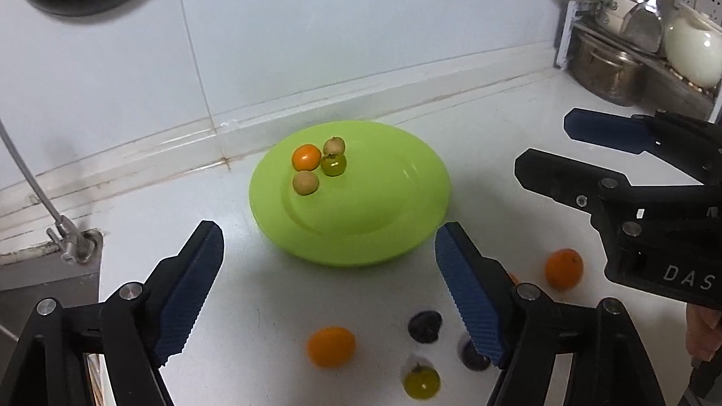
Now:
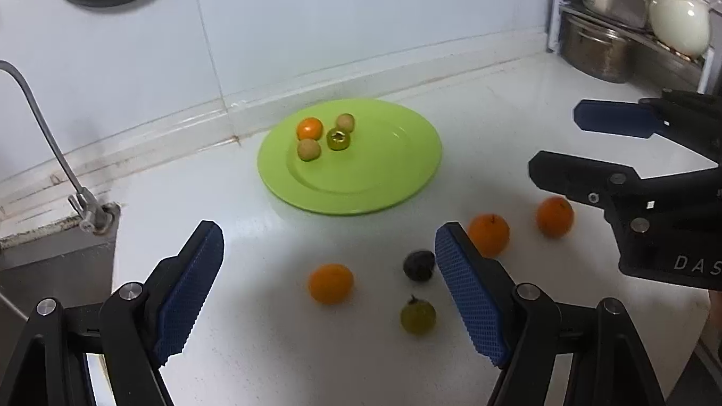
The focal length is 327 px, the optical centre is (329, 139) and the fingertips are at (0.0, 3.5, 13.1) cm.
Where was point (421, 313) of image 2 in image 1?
[425, 380]
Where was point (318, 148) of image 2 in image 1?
[316, 179]
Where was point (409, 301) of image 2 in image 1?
[413, 367]
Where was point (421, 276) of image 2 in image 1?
[426, 339]
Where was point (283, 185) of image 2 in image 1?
[276, 222]
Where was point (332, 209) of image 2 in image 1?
[332, 256]
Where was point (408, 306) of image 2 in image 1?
[413, 373]
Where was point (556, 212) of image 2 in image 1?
[567, 265]
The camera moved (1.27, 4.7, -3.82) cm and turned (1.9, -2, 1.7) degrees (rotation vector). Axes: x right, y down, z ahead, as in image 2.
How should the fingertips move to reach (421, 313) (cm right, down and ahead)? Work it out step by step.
Match in image 1: (425, 380)
Lens distortion: too large to triangulate
Estimated depth ≈ 20.6 cm
Right of the camera ≈ 6.7 cm
Down from the camera ≈ 12.6 cm
Offset = (right, down, depth) − fingertips = (6.7, 12.6, 20.6) − (0.0, 3.5, 13.1) = (6.7, 9.1, 7.5) cm
Would closing now pinch that exact spot? no
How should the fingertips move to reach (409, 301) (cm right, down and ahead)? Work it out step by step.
Match in image 1: (413, 367)
Lens distortion: too large to triangulate
Estimated depth ≈ 21.7 cm
Right of the camera ≈ 6.0 cm
Down from the camera ≈ 12.1 cm
Offset = (right, down, depth) − fingertips = (6.0, 12.1, 21.7) − (0.0, 3.5, 13.1) = (6.0, 8.6, 8.6) cm
Would closing now pinch that exact spot? no
